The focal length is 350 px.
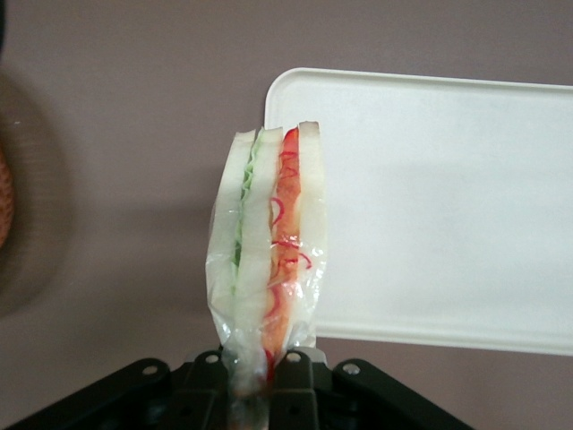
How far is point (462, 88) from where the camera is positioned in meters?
0.330

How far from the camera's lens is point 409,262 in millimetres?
361

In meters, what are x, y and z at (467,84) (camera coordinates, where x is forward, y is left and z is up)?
(0.329, -0.170, 0.129)

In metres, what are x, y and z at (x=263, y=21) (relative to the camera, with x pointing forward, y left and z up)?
(0.327, 0.024, 0.188)

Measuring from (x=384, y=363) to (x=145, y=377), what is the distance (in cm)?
33.5

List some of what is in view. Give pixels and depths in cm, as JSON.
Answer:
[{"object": "sandwich", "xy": [269, 260], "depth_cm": 13.3}, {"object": "tray", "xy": [439, 206], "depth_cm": 35.0}]

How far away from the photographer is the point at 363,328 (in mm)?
375

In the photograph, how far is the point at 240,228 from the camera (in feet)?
0.474

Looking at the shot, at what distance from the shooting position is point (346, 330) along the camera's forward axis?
1.232 ft

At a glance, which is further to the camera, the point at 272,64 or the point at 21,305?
the point at 21,305

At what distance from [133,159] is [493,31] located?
36.9cm

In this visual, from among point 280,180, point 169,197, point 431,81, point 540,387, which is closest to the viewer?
point 280,180

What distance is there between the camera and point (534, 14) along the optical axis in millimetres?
318

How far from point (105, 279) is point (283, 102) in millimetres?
267

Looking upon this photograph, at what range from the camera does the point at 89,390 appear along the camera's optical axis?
10.0 centimetres

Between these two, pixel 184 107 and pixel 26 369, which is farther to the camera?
pixel 26 369

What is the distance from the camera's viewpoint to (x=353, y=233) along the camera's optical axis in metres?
0.357

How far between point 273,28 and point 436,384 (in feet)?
1.352
